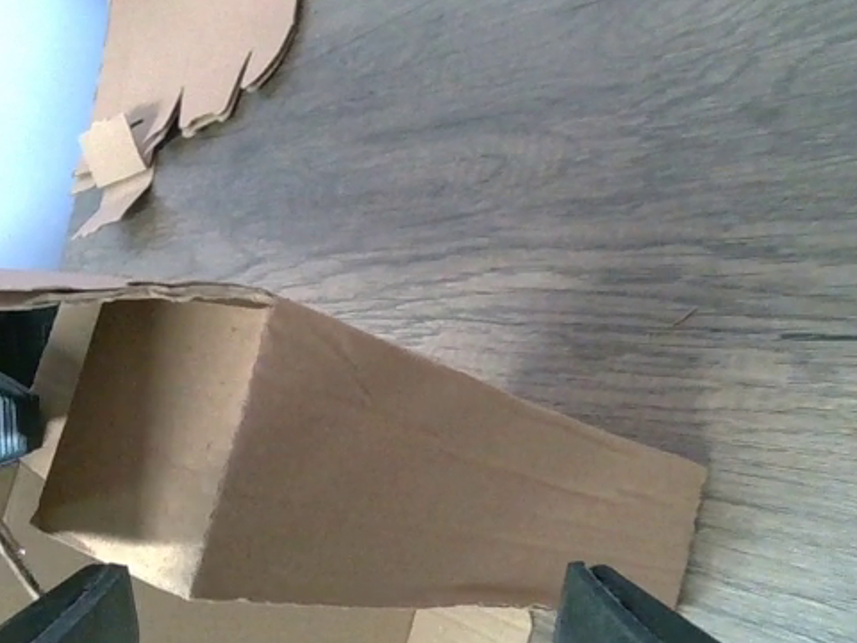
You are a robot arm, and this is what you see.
(1) In which lateral direction, left or right, does the box located at (186, 474) sit relative to the gripper? Use a full sentence.
Solution: To reach the box located at (186, 474), the hand has to go left.
(2) What forward advance puts the fingertips level with the box located at (186, 474)? [cm] Use a full sentence.
Solution: Along the tool axis, the box located at (186, 474) sits beyond the tool tip by 2.4cm.
(3) State the up/down offset of the box located at (186, 474) from the gripper's pointing line in the end effector's frame. [cm] Use a full sentence.
Solution: On the wrist cam picture, the box located at (186, 474) is away from where the fingers aim, vertically, by 0.5cm up.
